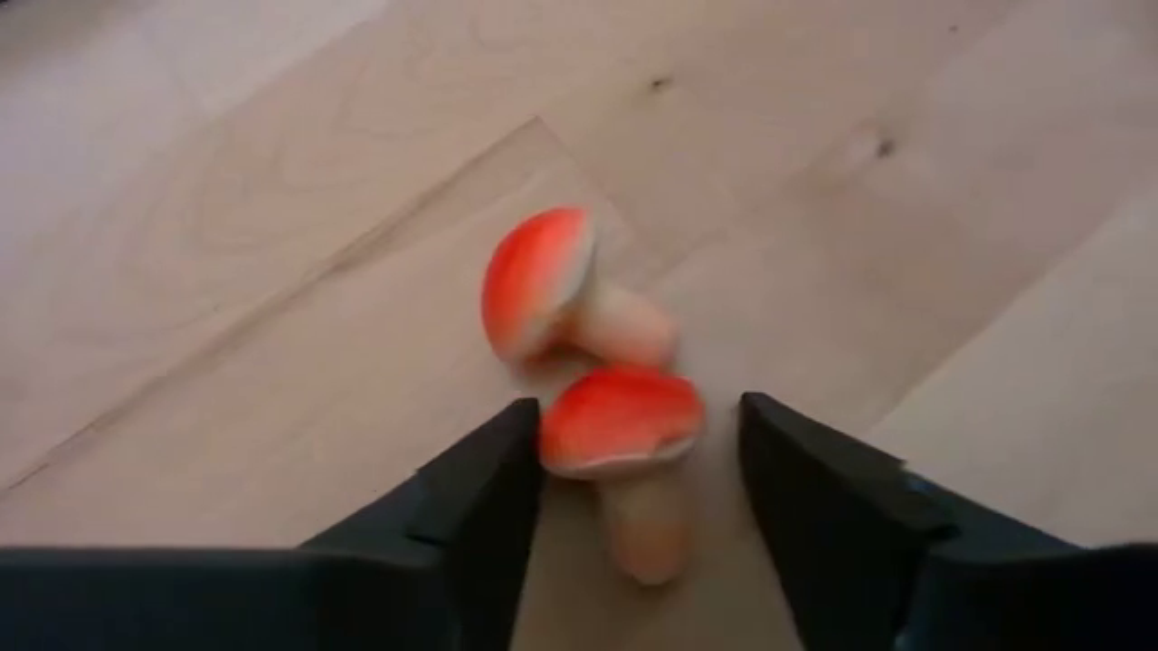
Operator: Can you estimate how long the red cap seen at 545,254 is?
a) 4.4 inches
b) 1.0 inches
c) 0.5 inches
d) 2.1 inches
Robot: b
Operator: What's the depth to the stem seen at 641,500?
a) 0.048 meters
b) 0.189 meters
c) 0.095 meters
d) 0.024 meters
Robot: c
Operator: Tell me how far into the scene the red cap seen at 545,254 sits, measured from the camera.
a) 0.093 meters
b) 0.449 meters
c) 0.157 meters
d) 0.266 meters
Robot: a
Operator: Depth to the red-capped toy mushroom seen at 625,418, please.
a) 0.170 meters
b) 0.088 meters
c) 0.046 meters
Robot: b
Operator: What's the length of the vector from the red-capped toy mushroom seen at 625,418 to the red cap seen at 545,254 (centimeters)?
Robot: 2.9 centimeters
